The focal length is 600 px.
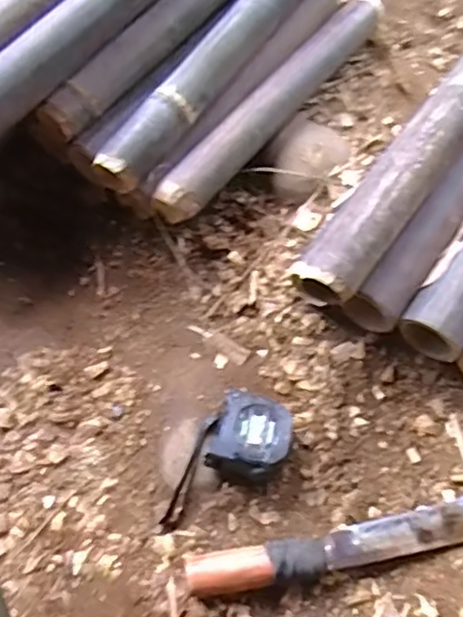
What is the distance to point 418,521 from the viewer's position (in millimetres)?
599

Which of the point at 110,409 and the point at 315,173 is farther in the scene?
the point at 315,173

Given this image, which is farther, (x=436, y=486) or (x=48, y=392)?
(x=48, y=392)

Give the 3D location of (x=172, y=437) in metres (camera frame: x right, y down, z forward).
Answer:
(-0.063, 0.139, 0.653)

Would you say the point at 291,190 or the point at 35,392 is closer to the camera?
the point at 35,392

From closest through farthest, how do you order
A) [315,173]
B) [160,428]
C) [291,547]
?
[291,547] < [160,428] < [315,173]

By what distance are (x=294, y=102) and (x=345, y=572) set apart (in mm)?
579

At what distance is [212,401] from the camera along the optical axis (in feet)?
2.18

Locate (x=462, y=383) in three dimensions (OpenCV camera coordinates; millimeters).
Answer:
(260, 84, 663)

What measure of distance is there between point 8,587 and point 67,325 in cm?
28.2

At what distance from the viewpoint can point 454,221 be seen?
27.06 inches

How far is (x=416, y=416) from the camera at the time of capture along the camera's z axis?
2.151 ft

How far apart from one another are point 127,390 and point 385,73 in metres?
0.59

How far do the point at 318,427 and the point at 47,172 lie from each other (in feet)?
1.59

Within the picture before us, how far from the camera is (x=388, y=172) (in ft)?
2.15

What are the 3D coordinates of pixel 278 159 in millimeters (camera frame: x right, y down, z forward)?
(62, -198, 782)

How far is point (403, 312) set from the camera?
0.64 metres

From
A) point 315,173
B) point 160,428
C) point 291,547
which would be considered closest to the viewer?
point 291,547

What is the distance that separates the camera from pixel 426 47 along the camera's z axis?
0.89 metres

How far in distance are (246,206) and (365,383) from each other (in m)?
0.28

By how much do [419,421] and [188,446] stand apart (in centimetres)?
25.4

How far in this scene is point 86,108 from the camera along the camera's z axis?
0.71 m

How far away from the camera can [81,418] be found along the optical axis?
681 millimetres
